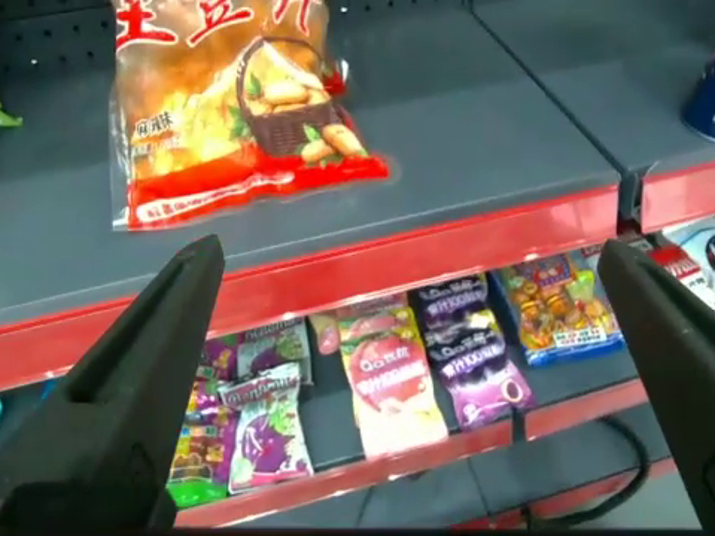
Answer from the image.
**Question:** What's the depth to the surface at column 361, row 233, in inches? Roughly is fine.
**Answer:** 13 inches

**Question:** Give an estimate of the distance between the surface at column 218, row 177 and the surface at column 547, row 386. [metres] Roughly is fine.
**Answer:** 0.54 metres

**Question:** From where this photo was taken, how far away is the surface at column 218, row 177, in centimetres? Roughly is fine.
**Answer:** 33 centimetres

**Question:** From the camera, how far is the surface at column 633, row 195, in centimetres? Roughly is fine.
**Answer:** 34 centimetres

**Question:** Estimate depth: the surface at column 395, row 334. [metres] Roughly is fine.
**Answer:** 0.70 metres

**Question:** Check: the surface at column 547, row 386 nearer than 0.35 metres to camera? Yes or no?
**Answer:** no

